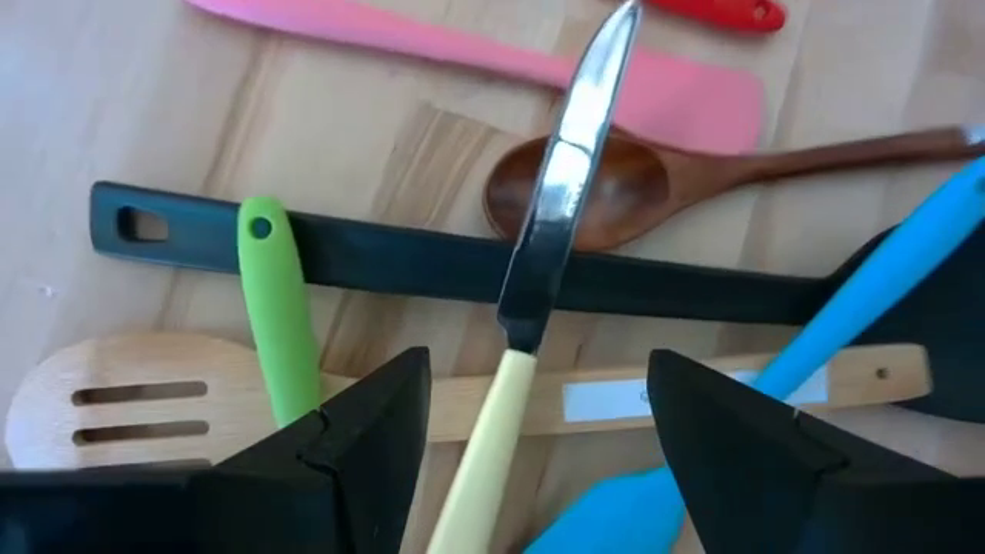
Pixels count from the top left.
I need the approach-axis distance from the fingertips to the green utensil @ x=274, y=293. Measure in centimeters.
3.5 cm
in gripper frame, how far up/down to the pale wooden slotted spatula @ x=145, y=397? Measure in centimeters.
3.4 cm down
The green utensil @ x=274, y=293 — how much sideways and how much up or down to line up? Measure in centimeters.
7.4 cm left, then 0.4 cm up
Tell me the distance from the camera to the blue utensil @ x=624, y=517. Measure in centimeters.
16.4 cm
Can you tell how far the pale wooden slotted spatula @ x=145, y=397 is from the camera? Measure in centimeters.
15.8 cm
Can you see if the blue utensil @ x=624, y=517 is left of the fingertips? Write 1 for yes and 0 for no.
0
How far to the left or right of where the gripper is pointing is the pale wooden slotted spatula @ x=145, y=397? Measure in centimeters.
12.3 cm left
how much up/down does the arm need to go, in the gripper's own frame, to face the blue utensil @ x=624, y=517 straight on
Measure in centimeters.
7.4 cm down
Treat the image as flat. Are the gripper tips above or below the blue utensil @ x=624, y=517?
above
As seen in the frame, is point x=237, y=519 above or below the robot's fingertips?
below
